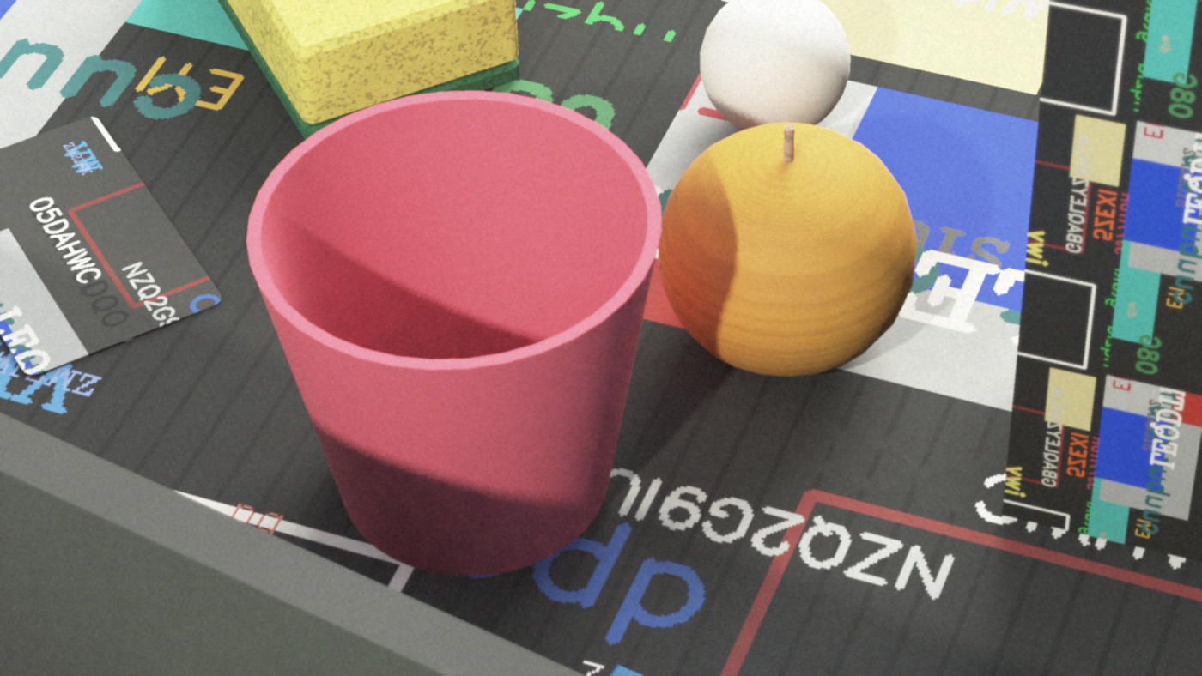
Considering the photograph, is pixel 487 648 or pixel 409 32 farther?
pixel 409 32

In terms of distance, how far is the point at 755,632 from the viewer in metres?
0.70

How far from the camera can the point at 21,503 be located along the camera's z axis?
58.6 centimetres

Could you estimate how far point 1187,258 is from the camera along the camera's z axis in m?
0.65

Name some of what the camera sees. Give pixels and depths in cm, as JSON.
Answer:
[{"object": "cup", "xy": [455, 278], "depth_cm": 74.4}, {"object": "card", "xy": [86, 251], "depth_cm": 80.3}]

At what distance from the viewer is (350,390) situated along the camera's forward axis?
26.35 inches

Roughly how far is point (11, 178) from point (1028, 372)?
0.29 meters

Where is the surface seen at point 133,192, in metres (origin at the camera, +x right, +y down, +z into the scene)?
(-0.124, -0.038, 0.819)

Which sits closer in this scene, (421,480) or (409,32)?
(421,480)

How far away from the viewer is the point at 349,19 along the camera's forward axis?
2.682ft

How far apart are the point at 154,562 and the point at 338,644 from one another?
4.2 centimetres

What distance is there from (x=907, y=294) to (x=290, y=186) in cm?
15.3

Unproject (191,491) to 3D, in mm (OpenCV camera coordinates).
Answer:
(-98, 37, 742)

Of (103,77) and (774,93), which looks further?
(103,77)

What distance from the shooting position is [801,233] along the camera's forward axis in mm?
723

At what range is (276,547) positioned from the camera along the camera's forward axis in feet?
1.86

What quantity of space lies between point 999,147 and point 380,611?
1.053ft

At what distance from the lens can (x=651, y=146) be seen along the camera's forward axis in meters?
0.83
